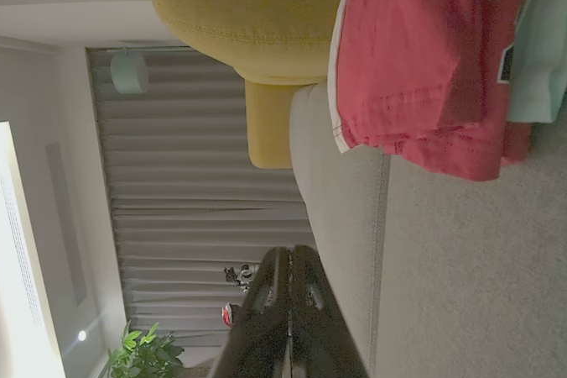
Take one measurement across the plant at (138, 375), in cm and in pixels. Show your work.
True span ~ 57.7 cm
Endpoints: (110, 375), (177, 375)
Span in pixels = 177 - 110 = 67 px
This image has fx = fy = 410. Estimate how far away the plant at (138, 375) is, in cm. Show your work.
Distance from the camera = focal length * true span / span in pixels = 410 * 57.7 / 67 = 353.1 cm
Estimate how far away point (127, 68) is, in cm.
312.9
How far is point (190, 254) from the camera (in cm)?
414.3
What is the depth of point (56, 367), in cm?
322.2
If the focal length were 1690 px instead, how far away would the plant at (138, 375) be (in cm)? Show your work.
Distance from the camera = focal length * true span / span in pixels = 1690 * 57.7 / 67 = 1455.4 cm
